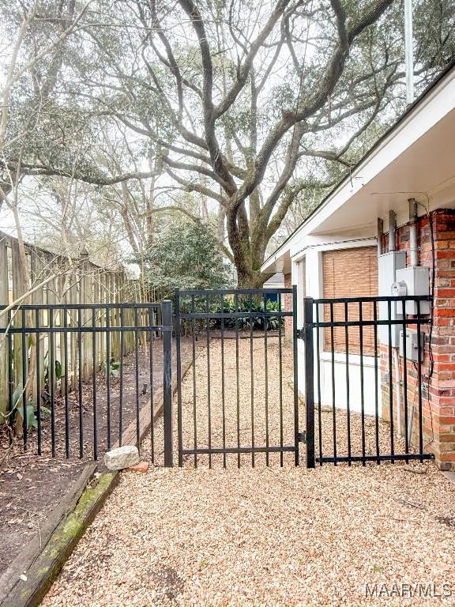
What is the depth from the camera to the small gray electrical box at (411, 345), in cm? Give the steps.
Edges: (411, 328), (411, 361)
Actual size across the view ≈ 29.7 cm
Apparent size = 361 - 328 = 33 px
Focal length ≈ 360 px
Depth = focal length · actual size / apparent size = 360 · 29.7 / 33 = 324.0 cm
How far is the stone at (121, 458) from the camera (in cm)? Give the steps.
Edges: (104, 462), (139, 453)
Actual size across the view ≈ 29.2 cm
Apparent size = √((139 - 104)² + (462 - 453)²) = 36 px
Depth = focal length · actual size / apparent size = 360 · 29.2 / 36 = 292.0 cm
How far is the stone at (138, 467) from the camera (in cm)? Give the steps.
Edges: (127, 468), (148, 470)
Actual size across the view ≈ 17.3 cm
Apparent size = √((148 - 127)² + (470 - 468)²) = 21 px
Depth = focal length · actual size / apparent size = 360 · 17.3 / 21 = 296.6 cm
